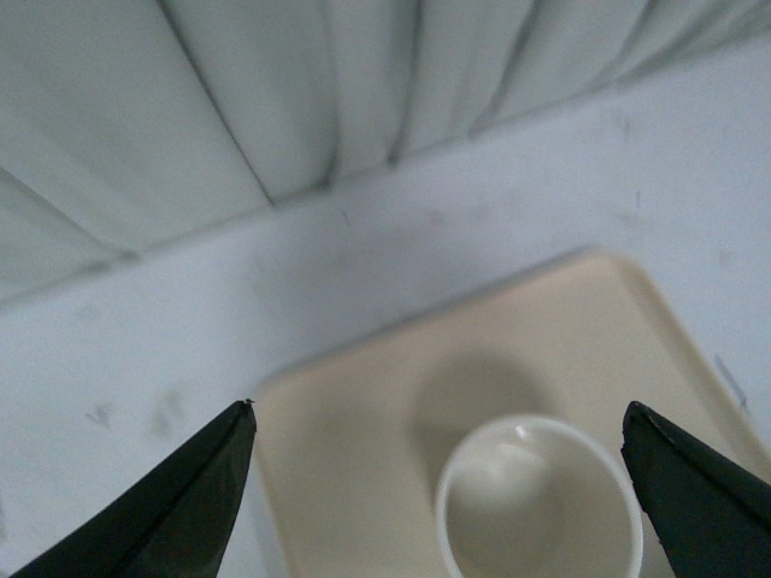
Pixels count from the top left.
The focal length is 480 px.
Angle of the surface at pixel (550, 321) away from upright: 89°
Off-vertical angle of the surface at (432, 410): 90°
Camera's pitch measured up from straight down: 24°
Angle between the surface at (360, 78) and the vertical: 9°
